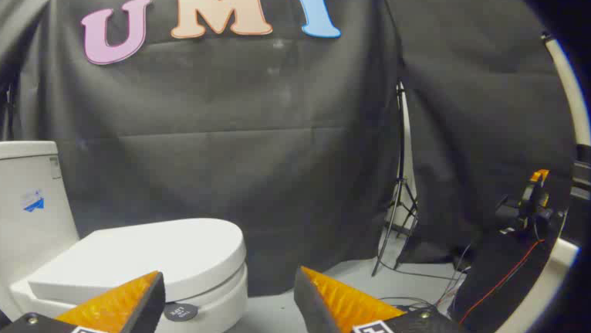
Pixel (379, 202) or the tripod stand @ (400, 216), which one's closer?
Pixel (379, 202)
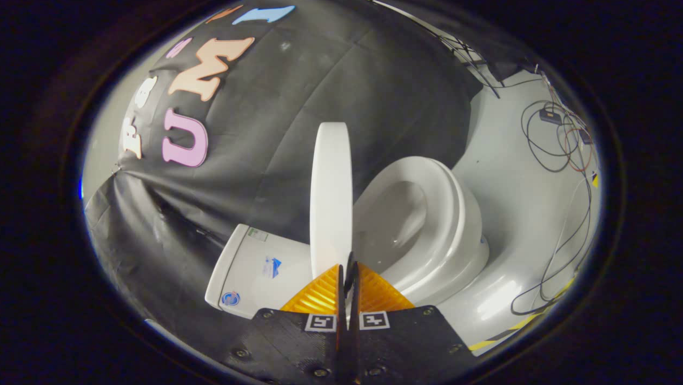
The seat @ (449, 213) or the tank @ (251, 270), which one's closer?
The seat
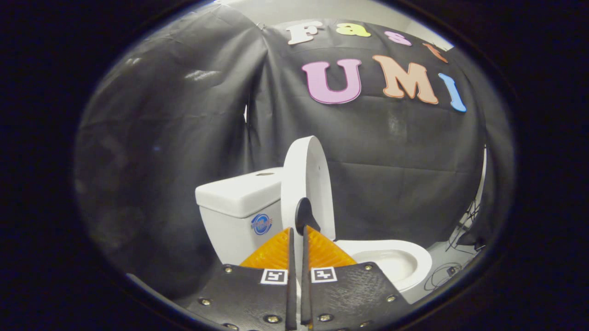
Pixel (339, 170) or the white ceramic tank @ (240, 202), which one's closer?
The white ceramic tank @ (240, 202)
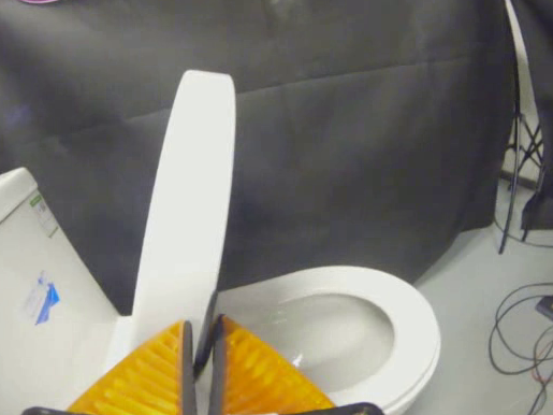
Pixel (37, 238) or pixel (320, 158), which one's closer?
Pixel (37, 238)
